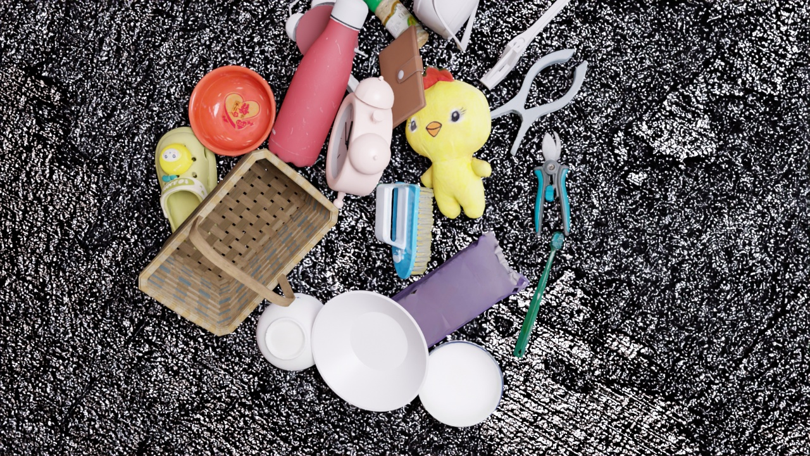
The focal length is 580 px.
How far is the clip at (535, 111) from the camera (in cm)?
82.0
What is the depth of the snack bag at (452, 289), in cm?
82.3
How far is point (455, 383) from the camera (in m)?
0.792
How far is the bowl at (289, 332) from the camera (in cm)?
84.7
